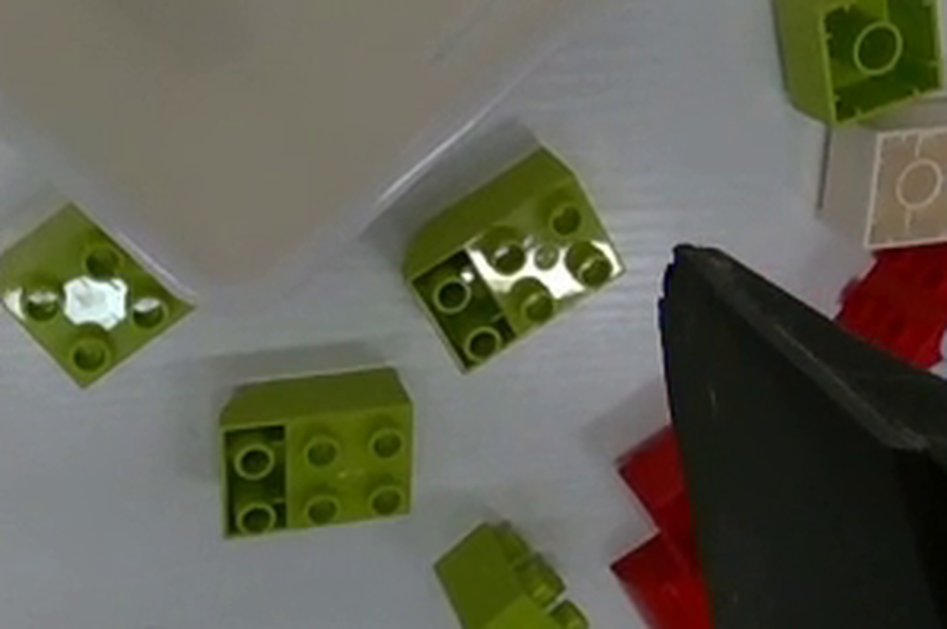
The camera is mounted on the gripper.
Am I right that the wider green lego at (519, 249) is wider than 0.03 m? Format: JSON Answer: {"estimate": true}
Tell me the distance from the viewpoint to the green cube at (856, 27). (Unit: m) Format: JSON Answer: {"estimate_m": 0.296}
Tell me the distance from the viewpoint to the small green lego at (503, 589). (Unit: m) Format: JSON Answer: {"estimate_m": 0.317}
